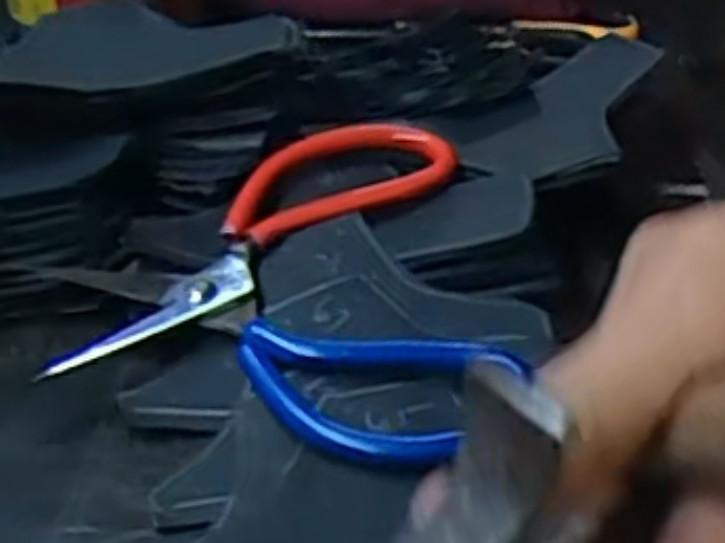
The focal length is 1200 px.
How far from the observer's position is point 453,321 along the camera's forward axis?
0.419 m

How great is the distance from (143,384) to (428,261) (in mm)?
110

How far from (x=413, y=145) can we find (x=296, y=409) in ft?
0.467

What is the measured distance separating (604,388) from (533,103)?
12.36 inches

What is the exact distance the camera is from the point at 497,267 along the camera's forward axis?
43.4 centimetres

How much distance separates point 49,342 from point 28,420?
45mm

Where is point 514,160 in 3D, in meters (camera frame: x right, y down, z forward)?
(0.059, -0.044, 0.468)

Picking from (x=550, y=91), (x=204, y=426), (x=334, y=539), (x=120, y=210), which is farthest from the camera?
(x=550, y=91)

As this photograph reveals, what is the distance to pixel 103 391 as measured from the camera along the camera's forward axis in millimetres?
407

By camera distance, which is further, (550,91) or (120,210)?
(550,91)

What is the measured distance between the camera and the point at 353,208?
45.2 cm

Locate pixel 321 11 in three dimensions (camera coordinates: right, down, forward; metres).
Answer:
(-0.023, -0.145, 0.662)

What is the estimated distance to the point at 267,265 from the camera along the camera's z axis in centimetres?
43.1

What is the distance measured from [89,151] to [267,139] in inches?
2.83

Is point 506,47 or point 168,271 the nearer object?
point 168,271

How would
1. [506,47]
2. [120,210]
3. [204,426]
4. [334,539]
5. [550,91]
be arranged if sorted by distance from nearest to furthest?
[334,539]
[204,426]
[120,210]
[550,91]
[506,47]

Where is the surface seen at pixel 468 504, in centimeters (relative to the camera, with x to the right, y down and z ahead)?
(1.6, 3.5, 18.4)

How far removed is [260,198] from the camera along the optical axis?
45.7cm

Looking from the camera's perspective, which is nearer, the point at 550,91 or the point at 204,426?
the point at 204,426

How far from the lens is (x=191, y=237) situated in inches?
17.57

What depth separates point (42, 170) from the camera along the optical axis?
0.474m

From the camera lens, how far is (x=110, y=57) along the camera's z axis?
49.1 cm

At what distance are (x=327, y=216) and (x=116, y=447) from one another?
0.118 metres
